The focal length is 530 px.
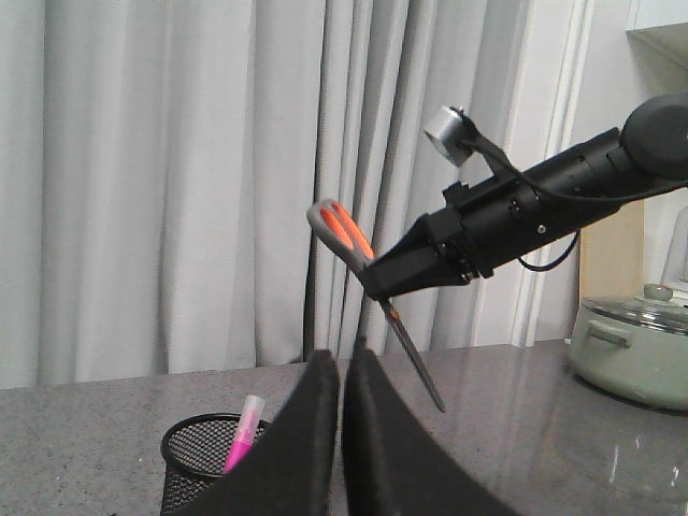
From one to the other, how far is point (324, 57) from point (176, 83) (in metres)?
0.230

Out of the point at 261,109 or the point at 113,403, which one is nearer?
the point at 113,403

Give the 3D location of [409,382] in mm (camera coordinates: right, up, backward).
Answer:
(98, -223, -813)

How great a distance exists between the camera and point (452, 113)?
0.382 meters

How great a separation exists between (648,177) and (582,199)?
43mm

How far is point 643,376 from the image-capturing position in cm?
84.9

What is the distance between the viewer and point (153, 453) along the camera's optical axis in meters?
0.521

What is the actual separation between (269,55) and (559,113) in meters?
0.637

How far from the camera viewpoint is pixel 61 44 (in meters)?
0.601

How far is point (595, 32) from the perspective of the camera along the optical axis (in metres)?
1.109

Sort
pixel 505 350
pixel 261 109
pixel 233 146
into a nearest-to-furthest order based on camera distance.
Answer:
pixel 233 146 < pixel 261 109 < pixel 505 350

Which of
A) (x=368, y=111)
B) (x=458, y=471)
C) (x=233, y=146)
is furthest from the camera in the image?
(x=368, y=111)

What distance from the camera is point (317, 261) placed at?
2.805 feet

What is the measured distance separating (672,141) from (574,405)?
612 mm

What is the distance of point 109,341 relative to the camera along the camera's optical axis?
25.91 inches

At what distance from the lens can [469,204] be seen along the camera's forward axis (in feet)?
1.210

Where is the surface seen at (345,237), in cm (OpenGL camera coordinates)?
(0.1, 0.0, -40.2)

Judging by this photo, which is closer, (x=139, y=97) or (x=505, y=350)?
(x=139, y=97)

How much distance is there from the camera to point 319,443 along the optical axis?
0.076m

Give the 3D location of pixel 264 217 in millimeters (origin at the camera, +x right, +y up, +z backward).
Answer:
(-121, 29, -802)

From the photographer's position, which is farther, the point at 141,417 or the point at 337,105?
the point at 337,105

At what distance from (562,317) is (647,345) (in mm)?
404

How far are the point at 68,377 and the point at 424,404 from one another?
460 millimetres
